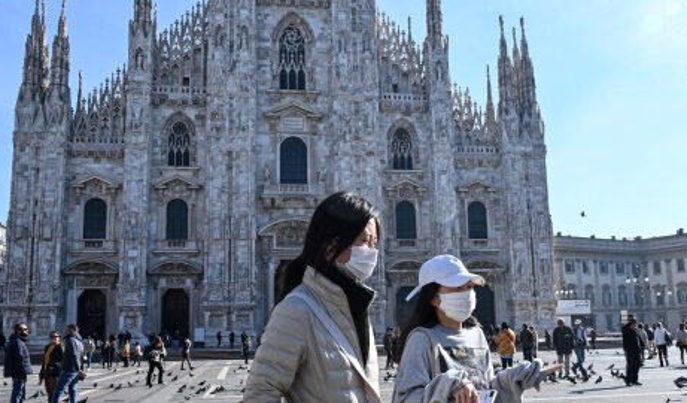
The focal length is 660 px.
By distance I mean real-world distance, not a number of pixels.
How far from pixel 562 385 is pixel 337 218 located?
1425 centimetres

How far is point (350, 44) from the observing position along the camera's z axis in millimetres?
36692

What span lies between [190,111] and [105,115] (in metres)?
4.45

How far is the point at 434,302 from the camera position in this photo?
12.1ft

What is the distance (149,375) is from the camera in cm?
1665

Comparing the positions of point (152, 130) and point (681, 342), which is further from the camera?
point (152, 130)

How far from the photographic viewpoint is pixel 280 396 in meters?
2.52

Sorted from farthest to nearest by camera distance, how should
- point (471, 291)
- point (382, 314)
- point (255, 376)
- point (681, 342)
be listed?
1. point (382, 314)
2. point (681, 342)
3. point (471, 291)
4. point (255, 376)

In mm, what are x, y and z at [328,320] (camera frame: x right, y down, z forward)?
(-59, 467, 2608)

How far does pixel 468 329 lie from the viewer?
3.86m

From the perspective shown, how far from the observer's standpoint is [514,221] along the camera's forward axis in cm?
3673

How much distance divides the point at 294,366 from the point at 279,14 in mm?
36606

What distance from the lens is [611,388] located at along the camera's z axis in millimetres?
14239

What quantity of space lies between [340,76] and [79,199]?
591 inches

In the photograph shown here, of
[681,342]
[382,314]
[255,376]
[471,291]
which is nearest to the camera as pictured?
[255,376]

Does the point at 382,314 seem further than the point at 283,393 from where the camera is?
Yes

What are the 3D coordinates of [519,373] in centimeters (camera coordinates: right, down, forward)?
(93, 91, 348)

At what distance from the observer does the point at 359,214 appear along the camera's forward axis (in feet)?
9.22

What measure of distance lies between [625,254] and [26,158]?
58631mm

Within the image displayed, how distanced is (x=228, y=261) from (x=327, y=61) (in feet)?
40.8

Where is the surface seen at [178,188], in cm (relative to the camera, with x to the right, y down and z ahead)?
(-859, -65, 3465)

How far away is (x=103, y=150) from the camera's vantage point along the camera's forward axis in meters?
34.5
